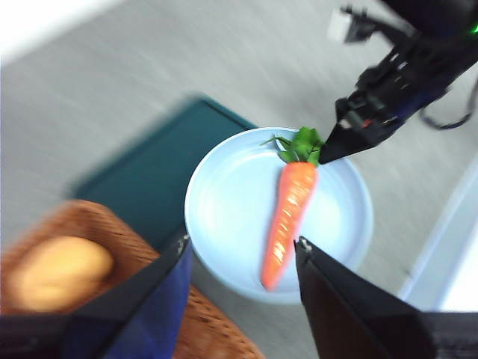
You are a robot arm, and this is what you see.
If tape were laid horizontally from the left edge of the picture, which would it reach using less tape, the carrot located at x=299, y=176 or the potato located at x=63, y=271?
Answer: the potato
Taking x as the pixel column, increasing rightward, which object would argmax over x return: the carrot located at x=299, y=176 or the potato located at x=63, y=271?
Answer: the carrot
